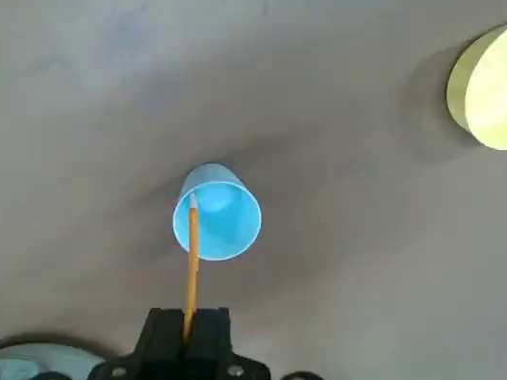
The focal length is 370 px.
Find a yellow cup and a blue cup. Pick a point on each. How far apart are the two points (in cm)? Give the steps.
Yellow cup: pixel (483, 83), depth ≈ 36.9 cm
Blue cup: pixel (228, 210), depth ≈ 39.0 cm
Difference in the image plane ≈ 28.4 cm
Depth difference = 39.0 − 36.9 = 2.1 cm
Total distance = √(difference in the image plane² + depth difference²) = √(28.4² + 2.1²) = 28.5 cm
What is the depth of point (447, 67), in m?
0.36
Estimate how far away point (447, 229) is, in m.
0.44
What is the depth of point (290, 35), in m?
0.34
